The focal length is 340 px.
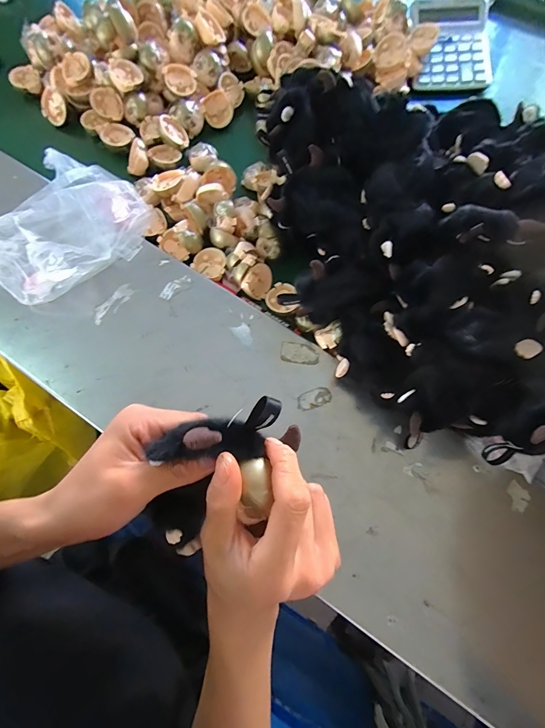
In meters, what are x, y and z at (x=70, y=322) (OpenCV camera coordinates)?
(-0.266, -0.052, 0.442)

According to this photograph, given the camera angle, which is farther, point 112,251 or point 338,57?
point 338,57

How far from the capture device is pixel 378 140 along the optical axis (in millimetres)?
401

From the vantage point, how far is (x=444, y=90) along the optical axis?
604 millimetres

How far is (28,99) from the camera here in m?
0.582

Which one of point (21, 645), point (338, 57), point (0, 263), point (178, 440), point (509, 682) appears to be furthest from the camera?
point (338, 57)

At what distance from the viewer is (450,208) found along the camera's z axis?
38.2cm

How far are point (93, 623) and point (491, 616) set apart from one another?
395 mm

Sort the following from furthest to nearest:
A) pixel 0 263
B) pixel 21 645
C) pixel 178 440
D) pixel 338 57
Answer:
pixel 338 57, pixel 0 263, pixel 21 645, pixel 178 440

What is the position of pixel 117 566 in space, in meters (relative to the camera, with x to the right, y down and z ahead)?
(-0.191, 0.251, 0.405)

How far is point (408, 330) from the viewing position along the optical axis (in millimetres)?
369

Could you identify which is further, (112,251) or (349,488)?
(112,251)

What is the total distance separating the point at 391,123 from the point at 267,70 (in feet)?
1.101

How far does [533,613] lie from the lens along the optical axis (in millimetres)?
333

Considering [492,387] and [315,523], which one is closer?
[315,523]

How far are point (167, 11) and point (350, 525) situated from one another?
0.833m

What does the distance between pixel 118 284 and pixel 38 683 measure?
412mm

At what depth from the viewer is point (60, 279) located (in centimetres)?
42.6

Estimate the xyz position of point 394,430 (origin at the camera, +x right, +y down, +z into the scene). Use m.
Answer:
(0.147, 0.082, 0.404)

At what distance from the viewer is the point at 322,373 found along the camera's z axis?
0.425 metres

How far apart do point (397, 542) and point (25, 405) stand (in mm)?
578

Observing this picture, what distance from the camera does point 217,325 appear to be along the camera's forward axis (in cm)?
44.3

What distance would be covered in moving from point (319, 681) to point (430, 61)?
1.137m
